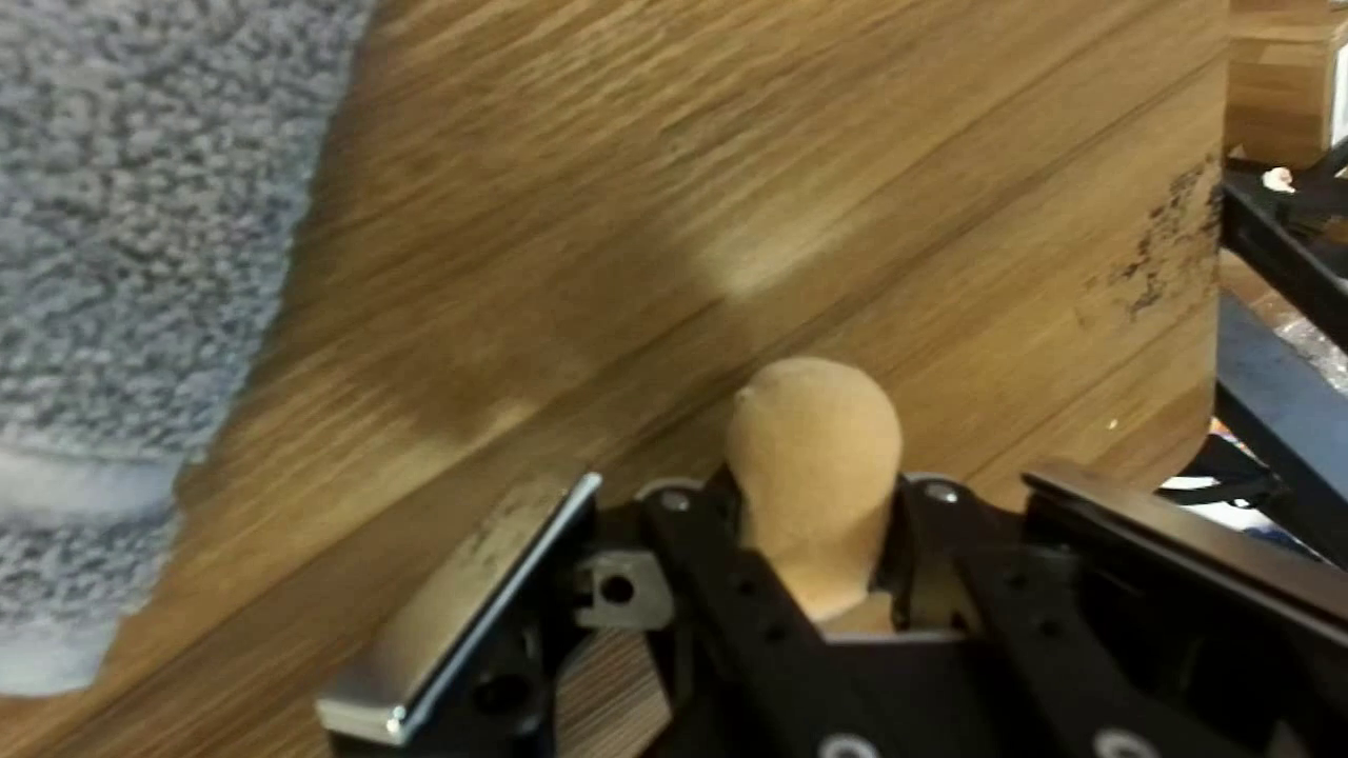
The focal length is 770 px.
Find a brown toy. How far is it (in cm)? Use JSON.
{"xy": [817, 438], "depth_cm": 13.2}
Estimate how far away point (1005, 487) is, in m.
0.23
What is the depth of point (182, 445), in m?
0.12
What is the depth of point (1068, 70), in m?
0.17
